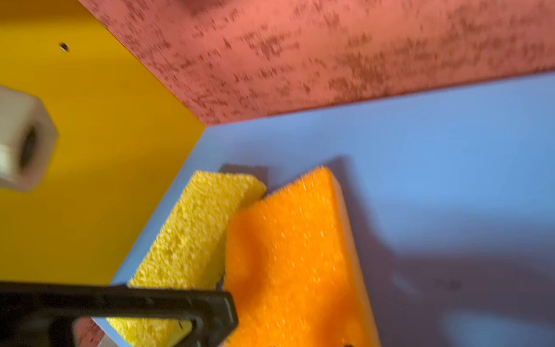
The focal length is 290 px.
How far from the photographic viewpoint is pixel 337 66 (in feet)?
0.928

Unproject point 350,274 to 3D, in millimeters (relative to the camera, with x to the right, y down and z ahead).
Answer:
(30, 39, 114)

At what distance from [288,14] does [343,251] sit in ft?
0.704

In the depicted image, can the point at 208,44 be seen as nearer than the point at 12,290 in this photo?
No

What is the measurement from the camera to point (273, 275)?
136 millimetres

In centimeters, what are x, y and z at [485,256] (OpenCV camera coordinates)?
(8.3, 3.1, 10.6)

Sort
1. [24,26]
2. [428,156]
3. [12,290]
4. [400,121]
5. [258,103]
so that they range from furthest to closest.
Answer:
[258,103] > [24,26] > [400,121] > [428,156] > [12,290]

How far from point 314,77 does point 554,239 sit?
0.251m

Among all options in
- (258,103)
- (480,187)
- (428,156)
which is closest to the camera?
(480,187)

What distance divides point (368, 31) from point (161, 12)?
9.56 inches

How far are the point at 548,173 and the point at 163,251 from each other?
0.228 m

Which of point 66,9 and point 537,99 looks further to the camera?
point 66,9

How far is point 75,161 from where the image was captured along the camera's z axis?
256 mm

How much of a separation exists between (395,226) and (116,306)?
118mm

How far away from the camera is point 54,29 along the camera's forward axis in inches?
9.86

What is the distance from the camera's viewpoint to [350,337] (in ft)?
0.325

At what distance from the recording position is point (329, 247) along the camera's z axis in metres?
0.126

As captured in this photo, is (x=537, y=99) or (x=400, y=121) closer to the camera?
(x=537, y=99)

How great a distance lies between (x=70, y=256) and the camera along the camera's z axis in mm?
251

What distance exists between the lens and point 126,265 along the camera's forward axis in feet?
0.894

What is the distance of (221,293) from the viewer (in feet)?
0.387

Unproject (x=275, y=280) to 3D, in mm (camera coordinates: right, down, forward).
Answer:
(0, 47, 134)

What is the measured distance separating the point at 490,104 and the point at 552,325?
10.2 centimetres
